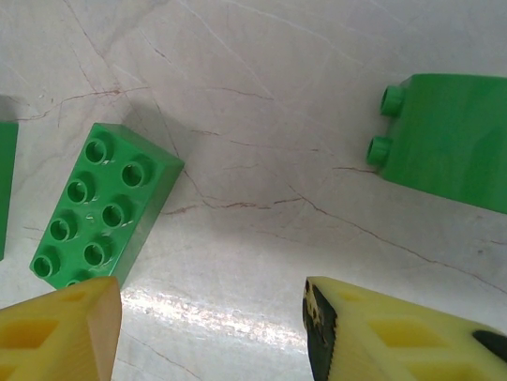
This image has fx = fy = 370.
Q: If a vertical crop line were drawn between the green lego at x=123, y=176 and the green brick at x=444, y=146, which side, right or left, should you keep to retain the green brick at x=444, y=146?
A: right
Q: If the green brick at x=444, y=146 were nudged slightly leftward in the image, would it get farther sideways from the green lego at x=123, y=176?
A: no
